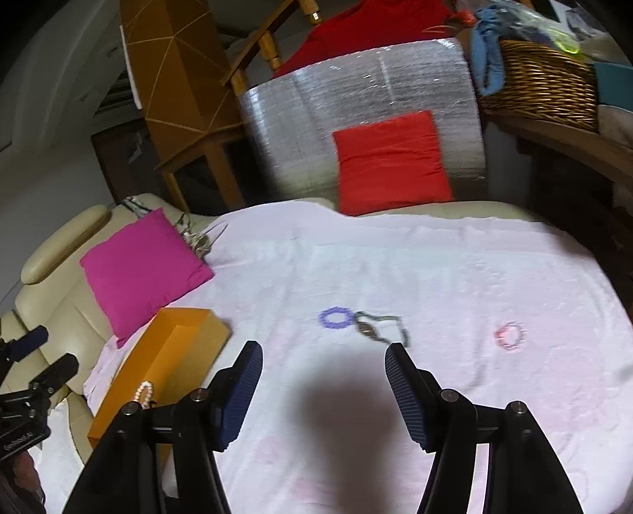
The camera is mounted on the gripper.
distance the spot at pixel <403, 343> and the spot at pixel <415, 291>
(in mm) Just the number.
109
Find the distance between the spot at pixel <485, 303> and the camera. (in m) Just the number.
0.314
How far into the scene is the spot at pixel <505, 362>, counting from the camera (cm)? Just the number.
22.6
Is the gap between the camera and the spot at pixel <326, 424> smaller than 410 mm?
Yes.
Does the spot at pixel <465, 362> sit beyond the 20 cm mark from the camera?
Yes.
